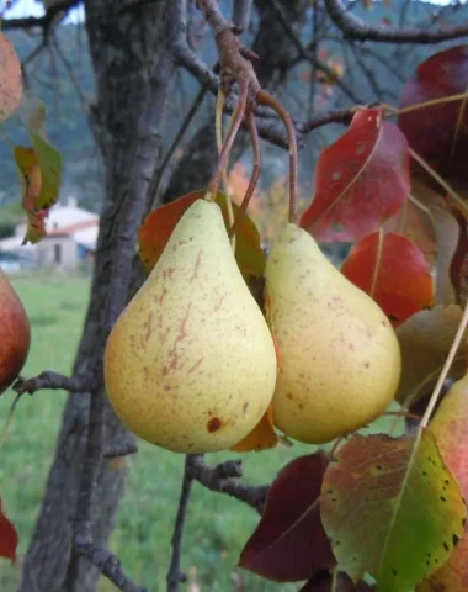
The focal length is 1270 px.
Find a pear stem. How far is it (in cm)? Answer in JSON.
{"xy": [292, 147], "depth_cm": 43.1}
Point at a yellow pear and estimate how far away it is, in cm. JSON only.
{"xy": [191, 345], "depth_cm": 39.8}
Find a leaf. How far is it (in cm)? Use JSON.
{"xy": [37, 172], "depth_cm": 56.0}
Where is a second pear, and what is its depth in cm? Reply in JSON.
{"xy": [326, 344], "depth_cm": 43.0}
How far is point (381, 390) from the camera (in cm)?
43.9
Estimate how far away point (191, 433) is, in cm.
40.4
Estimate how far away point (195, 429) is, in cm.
40.3
